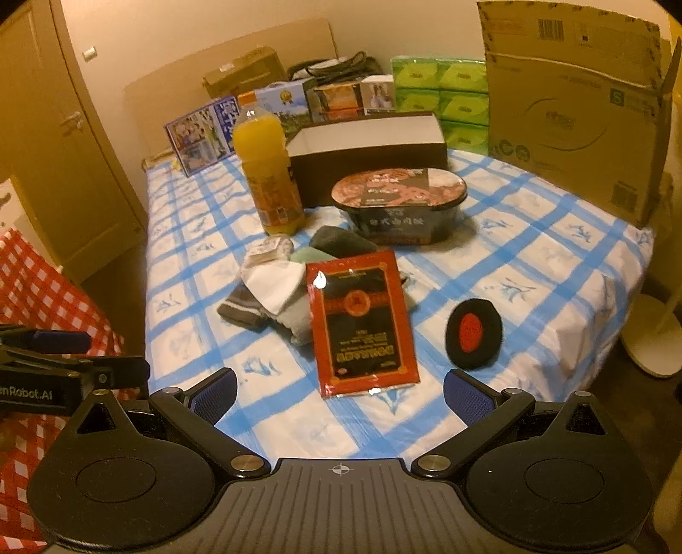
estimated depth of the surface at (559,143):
481 millimeters
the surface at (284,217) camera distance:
570 millimeters
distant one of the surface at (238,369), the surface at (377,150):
The surface at (377,150)
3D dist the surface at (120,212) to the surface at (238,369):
1908 millimeters
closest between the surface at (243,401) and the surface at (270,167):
The surface at (243,401)
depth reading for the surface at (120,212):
1652 millimeters
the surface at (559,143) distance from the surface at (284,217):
576 millimeters
